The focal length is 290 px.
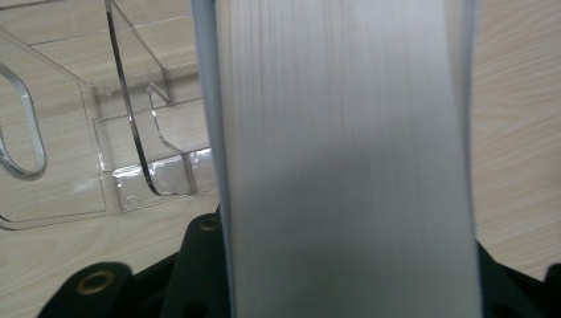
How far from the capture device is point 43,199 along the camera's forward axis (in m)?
0.289

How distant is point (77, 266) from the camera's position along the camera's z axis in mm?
285

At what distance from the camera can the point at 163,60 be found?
314 mm

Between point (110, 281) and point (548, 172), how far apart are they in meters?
0.461

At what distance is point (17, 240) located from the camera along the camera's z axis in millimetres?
283

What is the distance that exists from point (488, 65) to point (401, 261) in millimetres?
403

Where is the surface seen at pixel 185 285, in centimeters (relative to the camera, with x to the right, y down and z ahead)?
(-2.1, 2.8, 6.3)

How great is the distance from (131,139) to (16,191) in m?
0.122

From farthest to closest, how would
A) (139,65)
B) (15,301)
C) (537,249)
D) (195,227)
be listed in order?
(537,249), (15,301), (139,65), (195,227)

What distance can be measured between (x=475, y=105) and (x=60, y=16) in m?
0.421

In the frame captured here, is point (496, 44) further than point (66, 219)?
Yes

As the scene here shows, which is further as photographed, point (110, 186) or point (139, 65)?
point (110, 186)

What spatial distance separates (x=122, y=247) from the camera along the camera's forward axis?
292 mm

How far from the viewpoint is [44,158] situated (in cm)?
20.3

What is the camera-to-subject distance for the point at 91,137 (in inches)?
11.81

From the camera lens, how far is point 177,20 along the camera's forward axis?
0.319 m

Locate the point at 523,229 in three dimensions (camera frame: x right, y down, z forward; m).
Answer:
(0.288, 0.084, 0.335)
